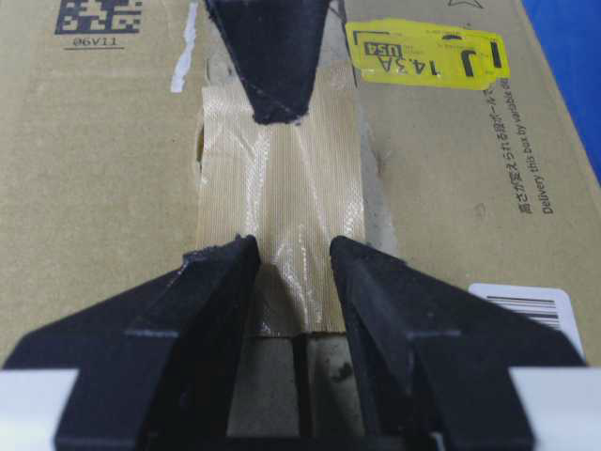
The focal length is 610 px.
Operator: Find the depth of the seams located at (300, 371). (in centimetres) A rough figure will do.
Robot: 16 centimetres.
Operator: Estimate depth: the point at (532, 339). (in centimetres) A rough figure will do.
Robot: 9 centimetres.
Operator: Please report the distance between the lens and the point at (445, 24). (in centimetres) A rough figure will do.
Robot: 24 centimetres.
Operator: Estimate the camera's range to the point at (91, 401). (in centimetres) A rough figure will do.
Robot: 8 centimetres.
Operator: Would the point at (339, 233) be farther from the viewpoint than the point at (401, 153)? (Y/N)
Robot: N.
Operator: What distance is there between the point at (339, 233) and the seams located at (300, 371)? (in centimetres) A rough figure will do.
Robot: 4 centimetres.
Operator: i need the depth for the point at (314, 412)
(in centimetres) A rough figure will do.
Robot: 16 centimetres.
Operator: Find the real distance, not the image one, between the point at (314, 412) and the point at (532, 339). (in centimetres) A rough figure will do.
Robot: 8 centimetres.
